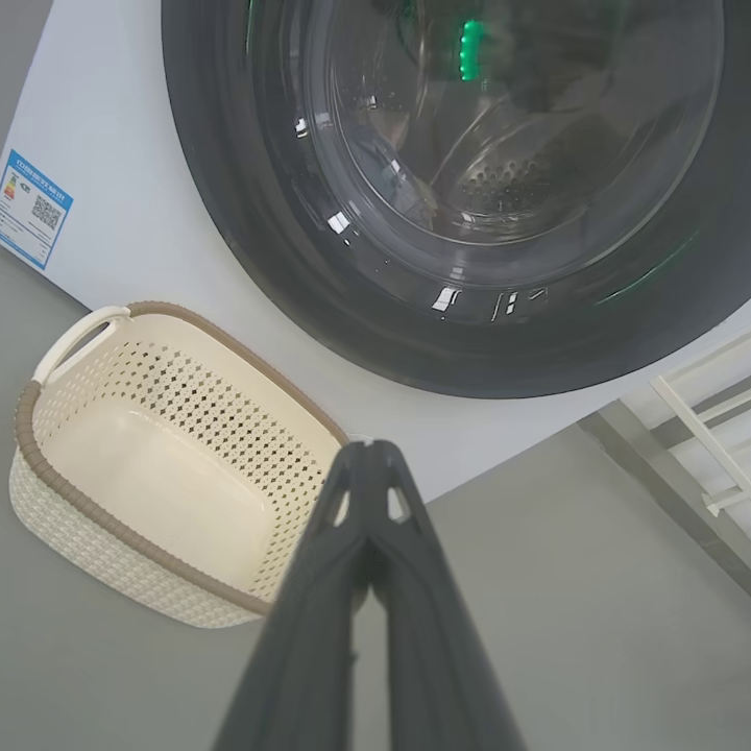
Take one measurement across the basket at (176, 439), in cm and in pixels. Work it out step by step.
True size ~ 25.4 cm
Opposite edges: (105, 582), (228, 336)
Apparent size = sqrt((228 - 105)**2 + (582 - 336)**2) = 275 px
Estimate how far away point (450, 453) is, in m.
0.613
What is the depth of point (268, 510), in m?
0.609
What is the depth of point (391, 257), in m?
0.460
